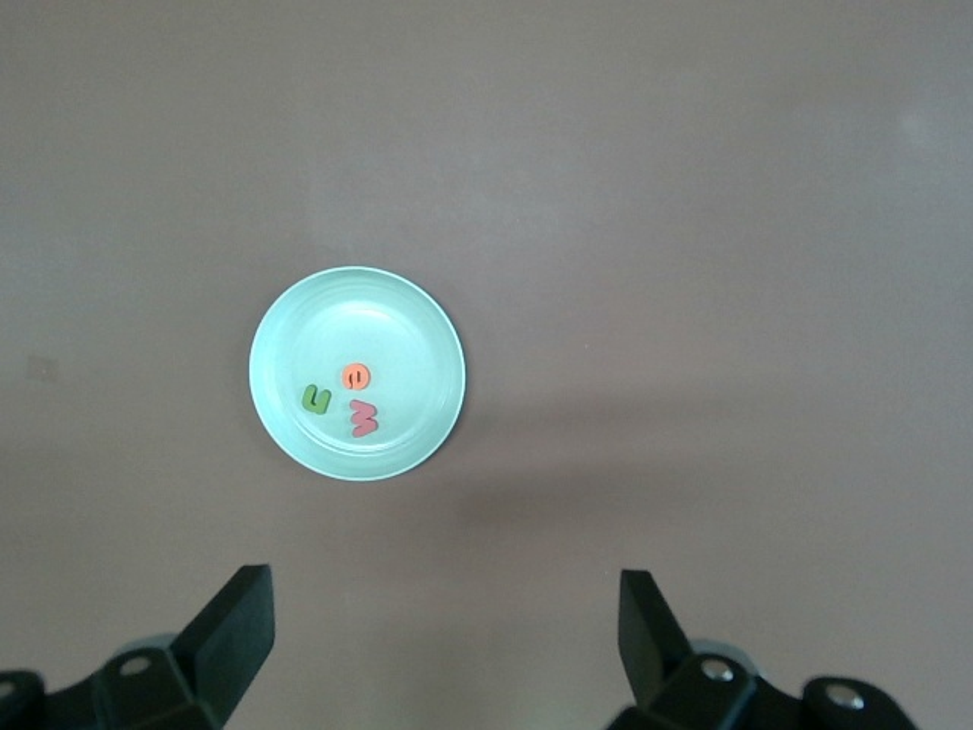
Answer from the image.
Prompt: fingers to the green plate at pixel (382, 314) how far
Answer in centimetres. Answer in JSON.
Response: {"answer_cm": 41.2}

